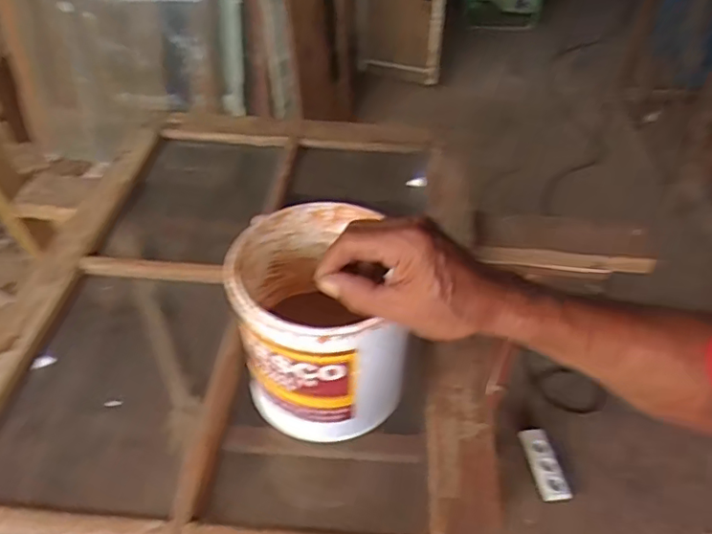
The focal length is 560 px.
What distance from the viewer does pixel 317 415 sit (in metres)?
0.571

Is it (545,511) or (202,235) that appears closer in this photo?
(202,235)

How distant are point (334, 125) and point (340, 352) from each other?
590 mm

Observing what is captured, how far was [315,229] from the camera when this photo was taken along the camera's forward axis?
2.016 ft

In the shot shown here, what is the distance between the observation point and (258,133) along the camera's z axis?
0.986m

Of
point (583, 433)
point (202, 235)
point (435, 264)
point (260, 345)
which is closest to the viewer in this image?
point (435, 264)

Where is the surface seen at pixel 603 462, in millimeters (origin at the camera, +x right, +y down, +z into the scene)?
(688, 544, 1547)

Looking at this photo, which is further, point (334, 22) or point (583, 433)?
point (334, 22)

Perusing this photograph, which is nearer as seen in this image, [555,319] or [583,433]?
[555,319]

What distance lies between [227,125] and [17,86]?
1900mm

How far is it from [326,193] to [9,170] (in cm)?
77.1

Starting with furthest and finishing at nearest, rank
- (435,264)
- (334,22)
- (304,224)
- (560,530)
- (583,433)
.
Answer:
(334,22)
(583,433)
(560,530)
(304,224)
(435,264)

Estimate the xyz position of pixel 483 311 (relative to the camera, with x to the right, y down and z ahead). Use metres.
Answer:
(0.090, 0.031, 0.390)

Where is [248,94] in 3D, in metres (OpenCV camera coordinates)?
(-0.513, -0.824, 2.652)

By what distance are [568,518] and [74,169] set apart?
2.204 m

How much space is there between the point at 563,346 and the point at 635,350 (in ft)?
0.164

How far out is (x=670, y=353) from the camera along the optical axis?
40.1cm

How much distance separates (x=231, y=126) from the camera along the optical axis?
987 mm

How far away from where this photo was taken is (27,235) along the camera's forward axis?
1427 mm

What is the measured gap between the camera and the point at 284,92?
265.4 cm

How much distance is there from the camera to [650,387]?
0.417m

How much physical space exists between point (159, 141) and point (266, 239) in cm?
54.4

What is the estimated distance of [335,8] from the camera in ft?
8.424
